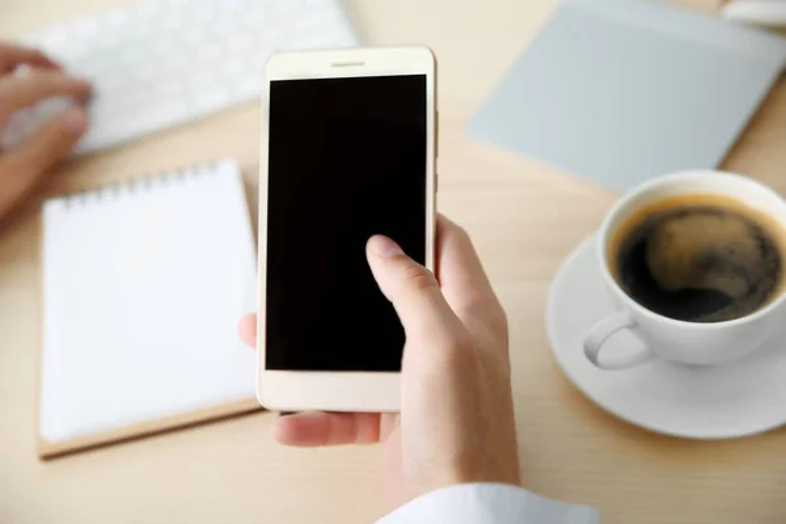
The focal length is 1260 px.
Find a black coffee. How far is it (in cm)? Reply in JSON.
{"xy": [698, 258], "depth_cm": 59.1}
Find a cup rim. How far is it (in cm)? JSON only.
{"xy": [650, 187], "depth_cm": 59.1}
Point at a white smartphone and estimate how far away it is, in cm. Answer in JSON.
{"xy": [333, 216], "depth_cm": 59.2}
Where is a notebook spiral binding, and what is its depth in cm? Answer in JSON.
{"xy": [139, 184], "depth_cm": 70.1}
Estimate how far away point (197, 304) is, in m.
0.644
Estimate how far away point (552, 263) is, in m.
0.639
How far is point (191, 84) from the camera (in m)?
0.748
